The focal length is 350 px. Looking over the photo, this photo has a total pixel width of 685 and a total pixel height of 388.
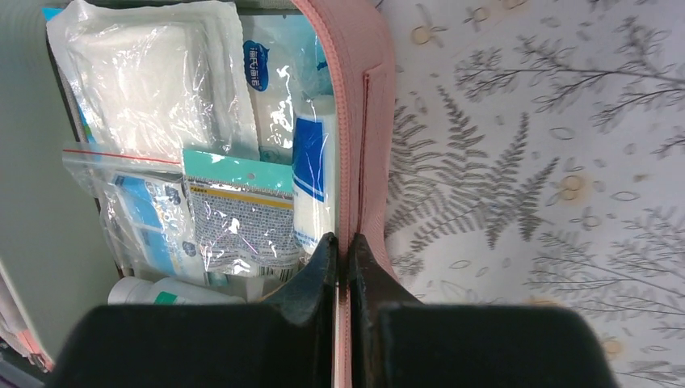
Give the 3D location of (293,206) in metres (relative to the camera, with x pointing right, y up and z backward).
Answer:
(-0.027, -0.004, -0.182)

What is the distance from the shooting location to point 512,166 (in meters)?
0.18

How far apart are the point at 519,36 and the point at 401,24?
5.5cm

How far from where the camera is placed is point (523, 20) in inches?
6.10

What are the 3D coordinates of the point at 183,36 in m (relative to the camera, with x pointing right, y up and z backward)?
(-0.076, 0.075, -0.162)

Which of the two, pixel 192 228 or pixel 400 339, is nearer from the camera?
pixel 400 339

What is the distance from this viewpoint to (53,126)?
21.8 cm

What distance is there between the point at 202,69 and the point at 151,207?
9.6 cm

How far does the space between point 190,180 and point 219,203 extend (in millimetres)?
20

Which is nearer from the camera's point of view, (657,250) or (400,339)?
(400,339)

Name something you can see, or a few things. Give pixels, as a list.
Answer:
- medicine kit (367, 121)

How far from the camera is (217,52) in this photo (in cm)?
16.7

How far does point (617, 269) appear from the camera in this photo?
18.7 cm

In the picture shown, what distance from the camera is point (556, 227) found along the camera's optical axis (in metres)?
0.19

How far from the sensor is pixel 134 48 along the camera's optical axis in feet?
0.56

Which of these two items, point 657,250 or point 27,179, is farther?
point 27,179

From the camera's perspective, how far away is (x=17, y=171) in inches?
8.09

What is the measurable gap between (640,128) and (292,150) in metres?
0.17
